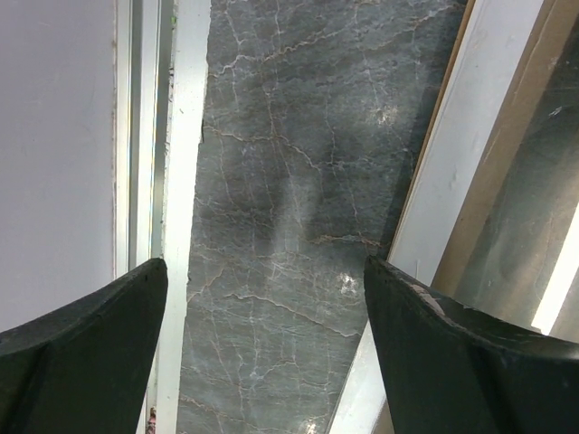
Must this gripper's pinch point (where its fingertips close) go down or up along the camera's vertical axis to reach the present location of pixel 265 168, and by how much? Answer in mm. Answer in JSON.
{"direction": "up", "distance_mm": 38}

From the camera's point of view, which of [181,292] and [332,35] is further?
[181,292]

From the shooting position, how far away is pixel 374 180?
0.143 metres

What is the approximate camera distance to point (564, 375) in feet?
0.167

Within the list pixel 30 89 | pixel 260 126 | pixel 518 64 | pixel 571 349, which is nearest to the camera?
pixel 571 349

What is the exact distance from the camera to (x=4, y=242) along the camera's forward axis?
180 mm

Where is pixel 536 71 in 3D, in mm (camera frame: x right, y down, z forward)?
(72, -43, 118)

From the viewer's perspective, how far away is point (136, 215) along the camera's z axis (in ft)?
0.746

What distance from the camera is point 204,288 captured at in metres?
0.183

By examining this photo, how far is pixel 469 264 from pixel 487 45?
71 mm

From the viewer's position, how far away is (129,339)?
0.345 feet

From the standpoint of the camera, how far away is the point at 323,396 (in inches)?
7.07

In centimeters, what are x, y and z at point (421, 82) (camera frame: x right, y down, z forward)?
(4.2, -4.3, 12.8)

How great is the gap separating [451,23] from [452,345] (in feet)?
0.313

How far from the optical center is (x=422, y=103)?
13.0 centimetres

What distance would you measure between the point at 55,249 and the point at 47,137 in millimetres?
63

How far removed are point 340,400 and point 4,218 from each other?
7.02 inches

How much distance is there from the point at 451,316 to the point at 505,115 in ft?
0.230

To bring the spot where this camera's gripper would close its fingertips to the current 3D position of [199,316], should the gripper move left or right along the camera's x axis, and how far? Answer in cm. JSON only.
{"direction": "left", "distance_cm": 3.4}

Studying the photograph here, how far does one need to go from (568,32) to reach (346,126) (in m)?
0.067

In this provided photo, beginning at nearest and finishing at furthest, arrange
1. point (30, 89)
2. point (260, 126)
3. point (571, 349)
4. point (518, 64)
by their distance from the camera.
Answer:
point (571, 349) < point (518, 64) < point (260, 126) < point (30, 89)

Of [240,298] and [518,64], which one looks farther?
[240,298]

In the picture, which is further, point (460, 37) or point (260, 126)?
point (260, 126)

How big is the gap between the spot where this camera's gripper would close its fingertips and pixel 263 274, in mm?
22

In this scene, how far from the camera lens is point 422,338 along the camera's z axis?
9.5 centimetres

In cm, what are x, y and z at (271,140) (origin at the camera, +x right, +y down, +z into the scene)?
(-0.7, -2.9, 15.0)

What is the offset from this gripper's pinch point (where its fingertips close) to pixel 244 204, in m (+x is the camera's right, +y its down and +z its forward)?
(-0.009, -0.024, 0.014)
